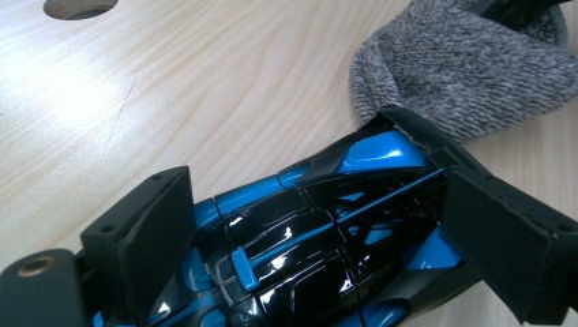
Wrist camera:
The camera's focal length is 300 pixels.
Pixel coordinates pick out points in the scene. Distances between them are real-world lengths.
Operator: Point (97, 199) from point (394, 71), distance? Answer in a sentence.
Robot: The real-world distance between point (97, 199) and point (394, 71) is approximately 15.1 cm.
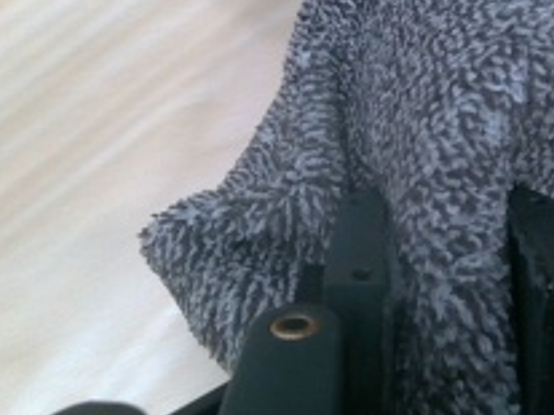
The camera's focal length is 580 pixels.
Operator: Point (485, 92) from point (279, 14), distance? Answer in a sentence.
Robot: The real-world distance between point (485, 92) and point (279, 14) is approximately 10.0 cm.
